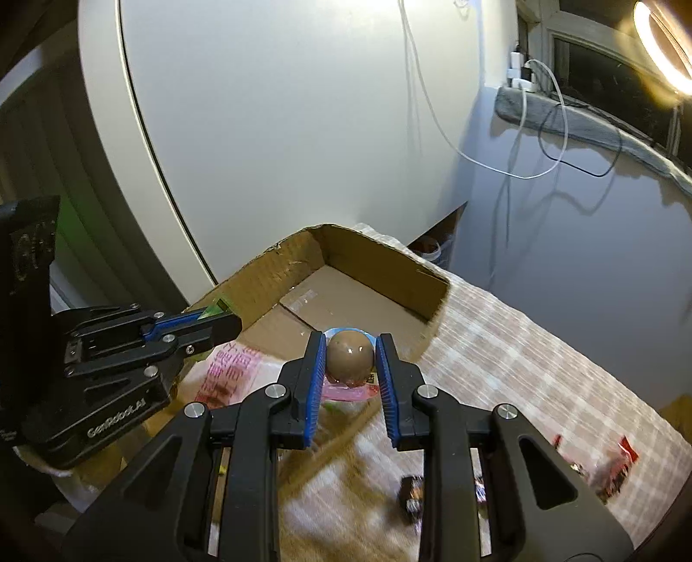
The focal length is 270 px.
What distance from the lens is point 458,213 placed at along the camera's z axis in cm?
69.3

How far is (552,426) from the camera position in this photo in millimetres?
154

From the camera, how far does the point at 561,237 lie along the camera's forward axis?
480 mm

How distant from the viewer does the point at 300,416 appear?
0.235 feet

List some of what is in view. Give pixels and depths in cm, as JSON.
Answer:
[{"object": "pink-printed bag", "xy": [229, 368], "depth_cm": 18.1}, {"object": "checked cloth", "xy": [519, 346], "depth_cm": 21.8}]

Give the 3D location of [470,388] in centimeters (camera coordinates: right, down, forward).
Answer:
(10.8, 10.1, 20.0)

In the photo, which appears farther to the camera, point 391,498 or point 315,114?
point 315,114

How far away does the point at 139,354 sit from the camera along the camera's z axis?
9.3cm

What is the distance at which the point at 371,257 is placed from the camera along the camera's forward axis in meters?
0.27

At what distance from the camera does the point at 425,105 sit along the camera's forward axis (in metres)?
0.37

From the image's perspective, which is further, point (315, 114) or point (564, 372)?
point (315, 114)

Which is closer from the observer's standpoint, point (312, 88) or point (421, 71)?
point (312, 88)

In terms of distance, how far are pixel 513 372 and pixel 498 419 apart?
0.609 ft

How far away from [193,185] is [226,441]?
23.5cm

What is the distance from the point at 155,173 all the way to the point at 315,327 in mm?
214

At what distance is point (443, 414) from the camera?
0.07m

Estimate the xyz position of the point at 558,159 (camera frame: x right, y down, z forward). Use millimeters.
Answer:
(450, -243, 395)

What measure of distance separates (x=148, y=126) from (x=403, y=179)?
0.39 metres
